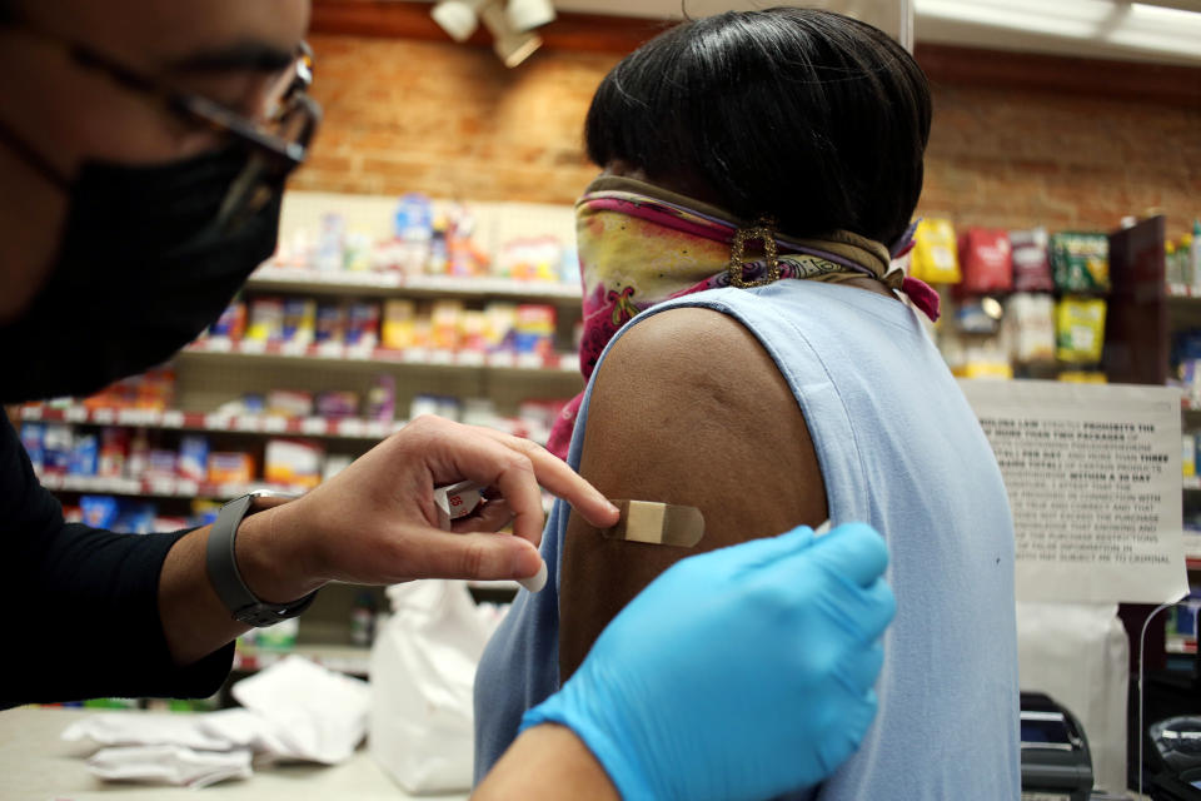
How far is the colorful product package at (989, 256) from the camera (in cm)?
226.8
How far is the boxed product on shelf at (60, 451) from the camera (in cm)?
415.6
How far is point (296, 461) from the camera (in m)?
4.180
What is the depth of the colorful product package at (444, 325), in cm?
421.5
